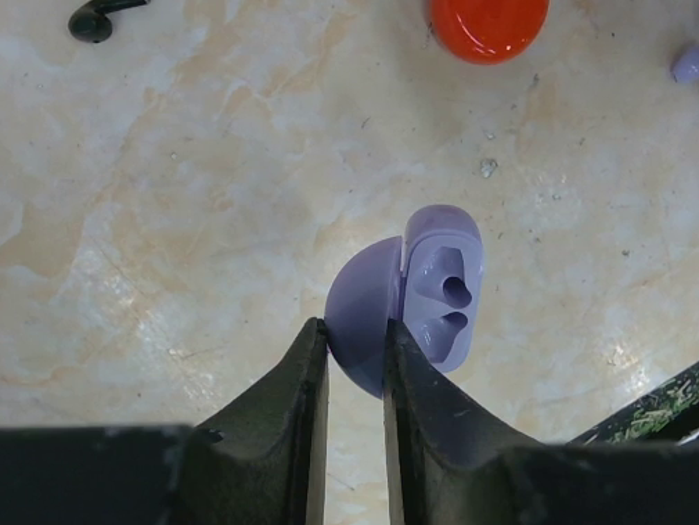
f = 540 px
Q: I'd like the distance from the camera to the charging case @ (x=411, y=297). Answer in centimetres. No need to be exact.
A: roughly 14 centimetres
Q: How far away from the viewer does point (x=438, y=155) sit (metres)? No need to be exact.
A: roughly 0.25 metres
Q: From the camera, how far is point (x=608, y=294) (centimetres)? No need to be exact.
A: roughly 28 centimetres
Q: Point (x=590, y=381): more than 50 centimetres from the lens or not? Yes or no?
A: no
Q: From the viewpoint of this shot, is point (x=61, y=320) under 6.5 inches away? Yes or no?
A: no
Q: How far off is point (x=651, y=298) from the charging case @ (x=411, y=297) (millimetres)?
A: roughly 206 millimetres
